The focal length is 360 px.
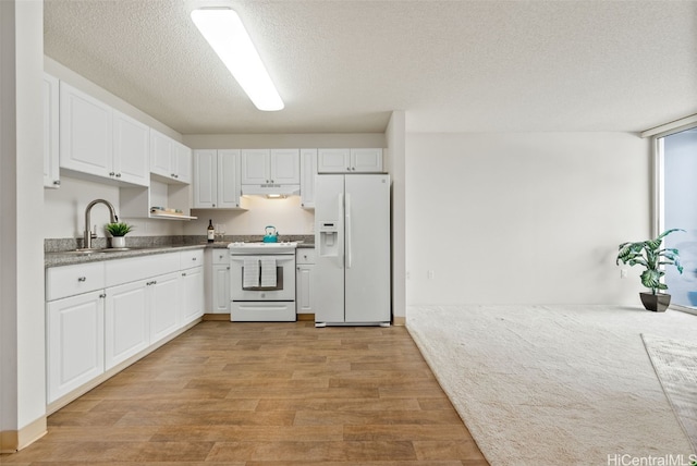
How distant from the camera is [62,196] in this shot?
3.03 meters

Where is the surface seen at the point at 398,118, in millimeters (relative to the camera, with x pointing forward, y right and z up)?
(4262, 585, 1357)

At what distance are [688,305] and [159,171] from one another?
6843 millimetres

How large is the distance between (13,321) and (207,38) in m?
1.99

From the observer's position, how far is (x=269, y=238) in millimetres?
4914

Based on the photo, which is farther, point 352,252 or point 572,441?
point 352,252

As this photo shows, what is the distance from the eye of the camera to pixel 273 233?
5.08m

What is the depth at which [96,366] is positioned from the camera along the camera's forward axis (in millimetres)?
2441

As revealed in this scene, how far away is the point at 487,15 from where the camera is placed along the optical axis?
2.37m

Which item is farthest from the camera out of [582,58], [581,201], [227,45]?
[581,201]

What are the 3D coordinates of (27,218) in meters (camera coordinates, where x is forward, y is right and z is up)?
(1.83, -1.63, 0.07)

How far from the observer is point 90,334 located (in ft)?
7.79

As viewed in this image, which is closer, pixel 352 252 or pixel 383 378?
pixel 383 378

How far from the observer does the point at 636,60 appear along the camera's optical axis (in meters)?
3.02

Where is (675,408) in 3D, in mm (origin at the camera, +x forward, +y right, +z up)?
(2164, 1962, -1055)

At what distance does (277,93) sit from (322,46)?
91 cm

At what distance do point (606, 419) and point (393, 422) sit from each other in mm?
1205

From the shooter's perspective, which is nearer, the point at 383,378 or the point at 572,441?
the point at 572,441

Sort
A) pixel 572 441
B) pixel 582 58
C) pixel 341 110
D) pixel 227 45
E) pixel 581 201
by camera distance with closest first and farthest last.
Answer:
pixel 572 441, pixel 227 45, pixel 582 58, pixel 341 110, pixel 581 201

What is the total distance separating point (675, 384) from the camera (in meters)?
2.51

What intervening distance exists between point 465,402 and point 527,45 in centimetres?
261

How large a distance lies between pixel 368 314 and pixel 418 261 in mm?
1448

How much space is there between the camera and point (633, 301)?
5250 millimetres
